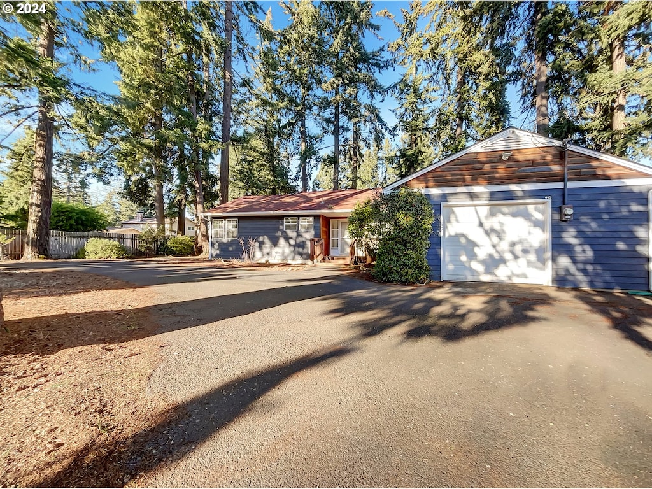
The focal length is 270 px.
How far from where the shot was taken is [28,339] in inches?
122

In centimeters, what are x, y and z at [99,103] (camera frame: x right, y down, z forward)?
(-752, -467, 878)

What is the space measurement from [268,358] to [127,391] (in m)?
1.23

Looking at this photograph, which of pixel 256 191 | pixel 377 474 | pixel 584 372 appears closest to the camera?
pixel 377 474

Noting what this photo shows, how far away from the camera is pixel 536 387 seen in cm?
237

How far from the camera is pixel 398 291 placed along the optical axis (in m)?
6.29

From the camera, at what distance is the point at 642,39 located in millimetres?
9312

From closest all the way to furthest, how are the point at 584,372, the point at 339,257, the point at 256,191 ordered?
the point at 584,372
the point at 339,257
the point at 256,191

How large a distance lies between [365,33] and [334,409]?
80.8 ft

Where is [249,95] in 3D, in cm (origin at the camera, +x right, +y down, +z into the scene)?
(-543, -1052, 1877)

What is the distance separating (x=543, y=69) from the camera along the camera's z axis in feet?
37.7

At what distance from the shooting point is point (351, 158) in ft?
70.8

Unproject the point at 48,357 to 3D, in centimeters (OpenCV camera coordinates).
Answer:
(-284, 116, 272)

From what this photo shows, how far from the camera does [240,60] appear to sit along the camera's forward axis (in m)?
17.0

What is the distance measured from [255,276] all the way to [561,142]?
29.9 feet

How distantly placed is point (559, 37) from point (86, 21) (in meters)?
16.9

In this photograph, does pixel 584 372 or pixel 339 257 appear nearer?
pixel 584 372

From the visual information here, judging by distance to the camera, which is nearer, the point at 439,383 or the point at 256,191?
the point at 439,383

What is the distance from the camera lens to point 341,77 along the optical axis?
19484 mm

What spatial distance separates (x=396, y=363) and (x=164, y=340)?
9.18 ft

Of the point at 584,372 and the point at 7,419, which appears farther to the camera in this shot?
the point at 584,372

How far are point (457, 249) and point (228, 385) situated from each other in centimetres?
702

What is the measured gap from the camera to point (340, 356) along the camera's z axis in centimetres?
293
